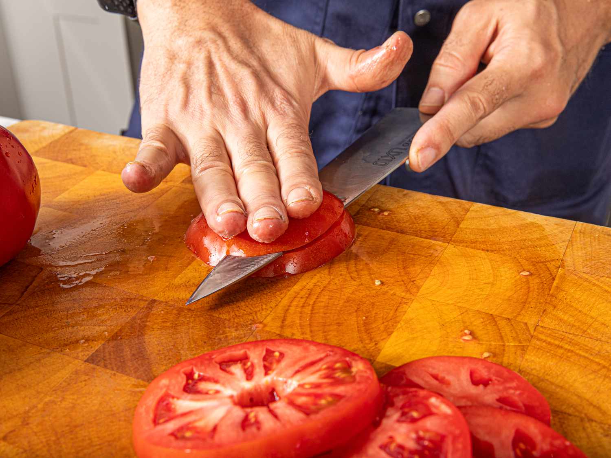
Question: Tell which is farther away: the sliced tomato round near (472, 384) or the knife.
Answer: The knife

